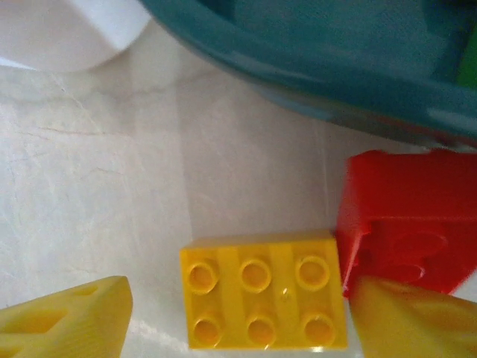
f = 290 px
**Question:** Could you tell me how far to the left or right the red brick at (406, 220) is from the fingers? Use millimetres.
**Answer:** right: 44

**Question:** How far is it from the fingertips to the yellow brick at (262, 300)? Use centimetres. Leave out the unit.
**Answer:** 1.0

